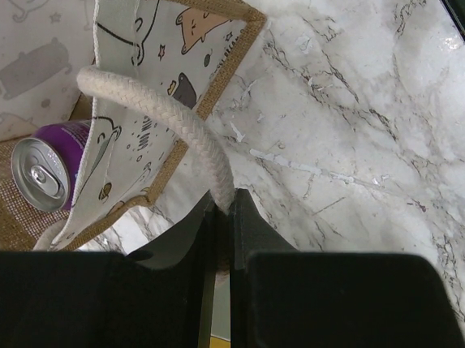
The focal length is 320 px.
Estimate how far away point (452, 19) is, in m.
0.208
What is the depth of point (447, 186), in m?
0.233
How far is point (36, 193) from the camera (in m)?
0.225
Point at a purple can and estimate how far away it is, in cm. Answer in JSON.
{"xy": [47, 157], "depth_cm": 21.2}
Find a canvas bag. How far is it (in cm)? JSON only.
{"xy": [162, 11], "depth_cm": 15.1}
